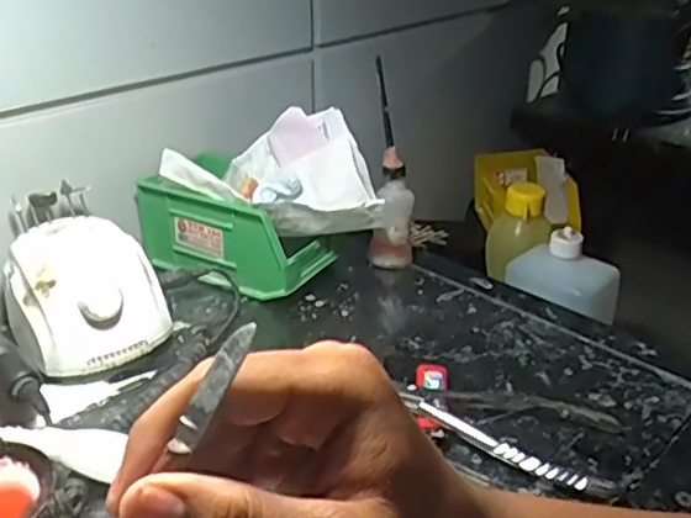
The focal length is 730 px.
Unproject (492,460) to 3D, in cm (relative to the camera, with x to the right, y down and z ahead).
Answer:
(9.3, 12.7, 45.8)

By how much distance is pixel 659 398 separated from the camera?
0.513m

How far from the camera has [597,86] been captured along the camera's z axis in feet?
3.343

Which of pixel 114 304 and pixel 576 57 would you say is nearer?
pixel 114 304

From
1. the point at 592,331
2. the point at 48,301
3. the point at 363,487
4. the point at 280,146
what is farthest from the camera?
the point at 280,146

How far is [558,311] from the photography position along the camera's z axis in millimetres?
624

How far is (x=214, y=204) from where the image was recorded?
62.4 cm

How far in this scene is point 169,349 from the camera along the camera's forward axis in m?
0.570

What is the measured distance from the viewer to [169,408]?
224mm

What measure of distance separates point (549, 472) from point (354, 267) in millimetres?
294

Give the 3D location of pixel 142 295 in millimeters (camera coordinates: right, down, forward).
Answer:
(-153, 27, 549)

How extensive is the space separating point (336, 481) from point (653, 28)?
34.54 inches

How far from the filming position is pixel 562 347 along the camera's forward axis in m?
0.572

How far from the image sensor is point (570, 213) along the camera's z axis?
2.942 ft

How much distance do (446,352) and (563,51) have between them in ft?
2.280

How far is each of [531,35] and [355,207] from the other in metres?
0.636

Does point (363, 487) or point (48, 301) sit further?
point (48, 301)

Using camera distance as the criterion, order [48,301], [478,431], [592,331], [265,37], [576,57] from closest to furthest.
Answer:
[478,431], [48,301], [592,331], [265,37], [576,57]

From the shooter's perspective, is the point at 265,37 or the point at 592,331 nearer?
the point at 592,331

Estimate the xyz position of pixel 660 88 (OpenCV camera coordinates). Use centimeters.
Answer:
(42.5, -23.0, 98.0)

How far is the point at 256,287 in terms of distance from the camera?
63.1cm

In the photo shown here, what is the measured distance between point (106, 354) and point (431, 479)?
352mm

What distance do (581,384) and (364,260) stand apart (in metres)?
0.240
